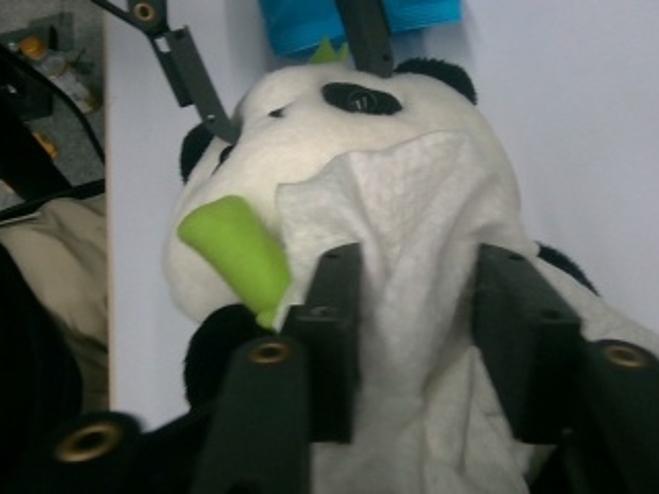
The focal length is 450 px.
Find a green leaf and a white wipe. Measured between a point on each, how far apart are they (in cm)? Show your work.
Green leaf: at (237, 252), depth ≈ 9.8 cm
White wipe: at (406, 217), depth ≈ 10.5 cm
Offset across the image ≈ 3.8 cm
Depth offset = 10.5 - 9.8 = 0.7 cm
Total distance = √(offset across the image² + depth offset²) = √(3.8² + 0.7²) = 3.9 cm
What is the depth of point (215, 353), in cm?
11.5
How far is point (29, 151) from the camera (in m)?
0.481
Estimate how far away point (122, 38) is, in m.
0.297
